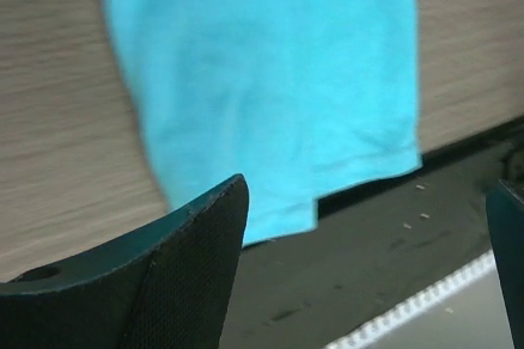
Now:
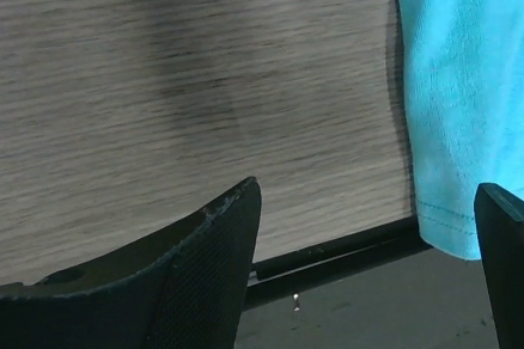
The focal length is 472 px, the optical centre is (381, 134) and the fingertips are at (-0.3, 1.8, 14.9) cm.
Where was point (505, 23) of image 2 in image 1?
[213, 103]
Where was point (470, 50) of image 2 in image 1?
[189, 123]
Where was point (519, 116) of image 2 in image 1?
[247, 162]
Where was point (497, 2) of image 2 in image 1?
[204, 90]
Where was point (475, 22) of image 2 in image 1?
[189, 104]
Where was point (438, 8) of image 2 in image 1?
[158, 97]
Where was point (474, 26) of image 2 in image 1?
[188, 107]
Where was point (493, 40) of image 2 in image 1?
[205, 114]
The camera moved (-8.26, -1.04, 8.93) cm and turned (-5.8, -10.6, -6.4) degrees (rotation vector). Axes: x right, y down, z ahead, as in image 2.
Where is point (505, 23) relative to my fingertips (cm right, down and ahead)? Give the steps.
Match in image 1: (213, 103)
Lens distortion: small
Corrected for the turn = (213, 103) rotated by (5.8, 10.6, 6.4) degrees = (312, 44)
Parallax in x = 312 - 505 = -193 px
Pixels from centre = 312 - 381 = -69 px
Depth = (focal length * move right - pixels from centre * move ahead) / parallax = (472 * (-8.26) - (-69) * 8.93) / (-193) = (-3898.72 - (-616.17)) / (-193) = -3282.55 / (-193) = 17.0 cm
Right of the camera = (x - centre x) * depth / focal length = (505 - 381) * 17.0 / 472 = 4.5 cm
Down from the camera = (y - centre y) * depth / focal length = (23 - 134) * 17.0 / 472 = -4.0 cm
From the fingertips = (right, down, depth) - fingertips = (4.5, -4.0, 17.0) - (-0.3, 1.8, 14.9) = (4.8, -5.8, 2.1) cm
Between the fingers? no
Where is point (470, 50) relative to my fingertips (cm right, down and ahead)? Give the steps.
Match in image 1: (189, 123)
Lens distortion: small
Corrected for the turn = (189, 123) rotated by (5.8, 10.6, 6.4) degrees = (288, 61)
Parallax in x = 288 - 470 = -182 px
Pixels from centre = 288 - 381 = -93 px
Depth = (focal length * move right - pixels from centre * move ahead) / parallax = (472 * (-8.26) - (-93) * 8.93) / (-182) = (-3898.72 - (-830.49)) / (-182) = -3068.23 / (-182) = 16.9 cm
Right of the camera = (x - centre x) * depth / focal length = (470 - 381) * 16.9 / 472 = 3.2 cm
Down from the camera = (y - centre y) * depth / focal length = (50 - 134) * 16.9 / 472 = -3.0 cm
From the fingertips = (right, down, depth) - fingertips = (3.2, -3.0, 16.9) - (-0.3, 1.8, 14.9) = (3.5, -4.8, 2.0) cm
Between the fingers? no
